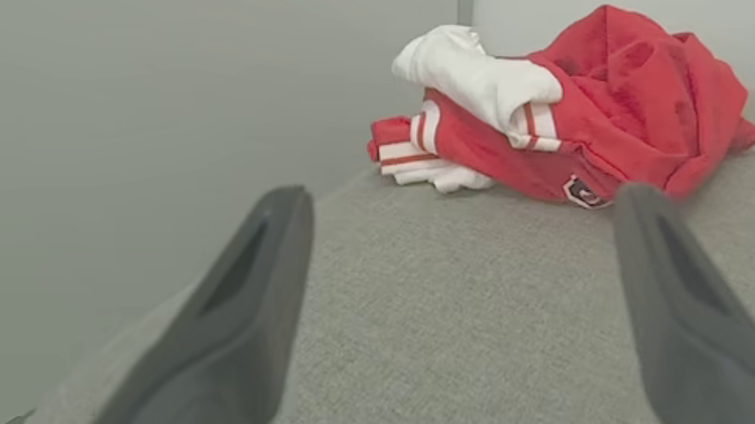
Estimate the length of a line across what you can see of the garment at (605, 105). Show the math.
Actual size: about 21.7 cm
Opposite edges: (372, 136), (743, 88)
Apparent size = sqrt((743 - 372)^2 + (136 - 88)^2) = 374 px
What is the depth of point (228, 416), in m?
0.08
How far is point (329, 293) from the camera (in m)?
0.35
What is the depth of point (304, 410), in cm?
28.9
